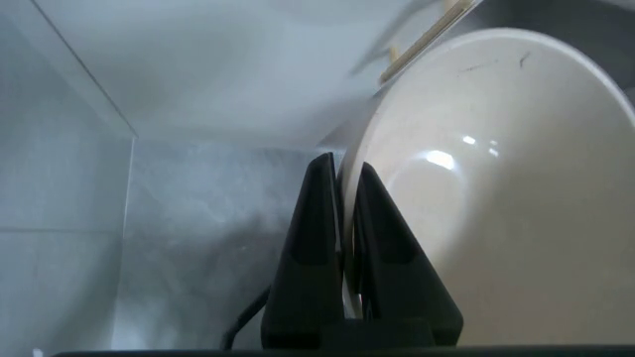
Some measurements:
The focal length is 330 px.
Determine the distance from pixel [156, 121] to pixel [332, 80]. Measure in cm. about 35.7 cm
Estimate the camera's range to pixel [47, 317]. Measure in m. about 0.486 m
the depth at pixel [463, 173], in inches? about 6.6 in
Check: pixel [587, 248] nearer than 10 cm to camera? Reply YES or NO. NO
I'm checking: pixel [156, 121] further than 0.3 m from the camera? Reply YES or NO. YES
